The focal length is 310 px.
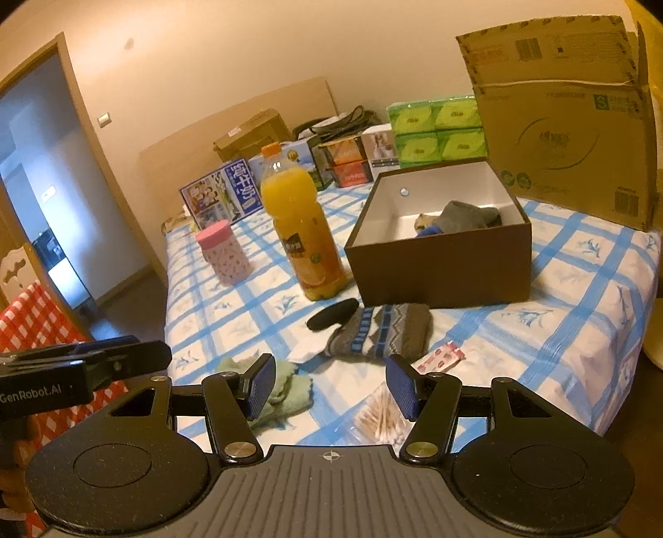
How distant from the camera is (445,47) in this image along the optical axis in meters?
1.003

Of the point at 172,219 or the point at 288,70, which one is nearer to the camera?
the point at 172,219

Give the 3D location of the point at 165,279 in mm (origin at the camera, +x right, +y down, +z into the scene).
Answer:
(-1102, -36, 1851)

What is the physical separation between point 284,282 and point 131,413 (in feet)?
1.836

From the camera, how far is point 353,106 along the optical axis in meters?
1.789

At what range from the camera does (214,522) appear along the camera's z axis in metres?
0.039

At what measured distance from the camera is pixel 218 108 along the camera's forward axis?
1.625 m

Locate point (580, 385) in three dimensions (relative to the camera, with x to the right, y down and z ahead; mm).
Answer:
(271, 110, 244)

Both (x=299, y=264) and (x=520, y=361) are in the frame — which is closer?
(x=520, y=361)

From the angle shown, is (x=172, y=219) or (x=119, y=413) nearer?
(x=119, y=413)

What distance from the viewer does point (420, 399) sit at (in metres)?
0.096

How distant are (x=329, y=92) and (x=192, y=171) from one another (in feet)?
3.572

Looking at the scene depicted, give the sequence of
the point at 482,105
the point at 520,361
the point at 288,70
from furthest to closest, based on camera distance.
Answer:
the point at 288,70
the point at 482,105
the point at 520,361

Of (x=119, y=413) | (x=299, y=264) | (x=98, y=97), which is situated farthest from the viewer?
(x=98, y=97)

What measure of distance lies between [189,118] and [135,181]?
511 mm

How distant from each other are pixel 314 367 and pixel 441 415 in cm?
34.5

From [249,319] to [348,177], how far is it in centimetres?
68.4

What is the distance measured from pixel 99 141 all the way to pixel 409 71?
6.027ft

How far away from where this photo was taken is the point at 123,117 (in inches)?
54.20

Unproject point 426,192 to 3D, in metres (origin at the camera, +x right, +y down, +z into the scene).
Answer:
(0.211, -0.207, 0.650)

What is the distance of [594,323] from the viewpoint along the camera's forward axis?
0.924ft

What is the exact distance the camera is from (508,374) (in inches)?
11.52

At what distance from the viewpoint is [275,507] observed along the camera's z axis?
0.145 ft
